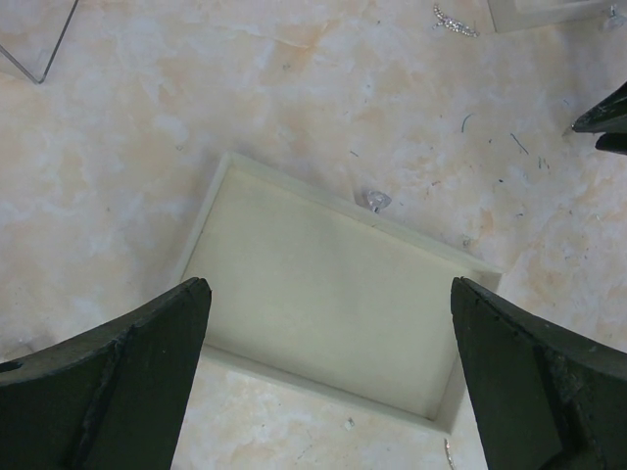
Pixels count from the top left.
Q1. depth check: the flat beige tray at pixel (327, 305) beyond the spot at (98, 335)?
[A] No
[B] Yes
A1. [B] Yes

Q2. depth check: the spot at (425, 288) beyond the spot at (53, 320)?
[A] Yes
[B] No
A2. [A] Yes

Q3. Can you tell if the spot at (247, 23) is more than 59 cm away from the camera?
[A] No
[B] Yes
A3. [A] No

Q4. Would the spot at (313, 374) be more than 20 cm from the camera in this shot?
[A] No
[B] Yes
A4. [B] Yes

